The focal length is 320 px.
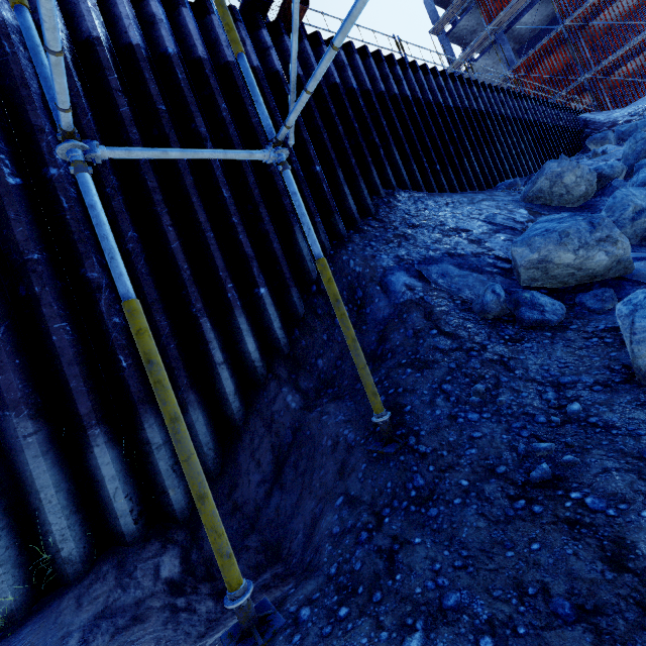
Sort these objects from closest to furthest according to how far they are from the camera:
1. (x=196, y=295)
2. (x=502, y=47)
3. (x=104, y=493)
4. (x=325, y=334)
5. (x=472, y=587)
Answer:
1. (x=472, y=587)
2. (x=104, y=493)
3. (x=196, y=295)
4. (x=325, y=334)
5. (x=502, y=47)

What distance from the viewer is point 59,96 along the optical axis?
171cm

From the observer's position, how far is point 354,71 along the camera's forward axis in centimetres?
760

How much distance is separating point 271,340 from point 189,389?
4.41ft

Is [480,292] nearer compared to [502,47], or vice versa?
[480,292]

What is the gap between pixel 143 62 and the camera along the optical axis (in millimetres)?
4727

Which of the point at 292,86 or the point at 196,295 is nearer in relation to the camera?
the point at 292,86

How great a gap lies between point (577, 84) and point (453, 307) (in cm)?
3007

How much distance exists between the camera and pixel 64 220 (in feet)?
12.4

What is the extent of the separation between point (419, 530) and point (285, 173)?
2.87 metres

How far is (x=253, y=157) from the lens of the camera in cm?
270

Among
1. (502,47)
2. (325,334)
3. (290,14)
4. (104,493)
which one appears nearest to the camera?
(104,493)

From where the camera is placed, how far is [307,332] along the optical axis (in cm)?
499

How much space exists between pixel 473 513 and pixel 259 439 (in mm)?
2733

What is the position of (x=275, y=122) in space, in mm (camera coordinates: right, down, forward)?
(-865, -3613, 5824)

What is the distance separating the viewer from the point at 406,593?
166 centimetres

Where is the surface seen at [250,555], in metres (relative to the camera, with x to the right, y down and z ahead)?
(-0.69, 2.24, 3.10)

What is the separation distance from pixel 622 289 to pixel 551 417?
7.15 ft

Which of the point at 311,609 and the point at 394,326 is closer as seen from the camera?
the point at 311,609

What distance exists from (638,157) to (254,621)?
37.8 feet

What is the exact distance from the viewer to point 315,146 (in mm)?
6398

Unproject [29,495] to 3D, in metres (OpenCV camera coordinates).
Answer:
(-2.86, 1.68, 3.15)

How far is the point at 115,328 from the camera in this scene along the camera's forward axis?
149 inches
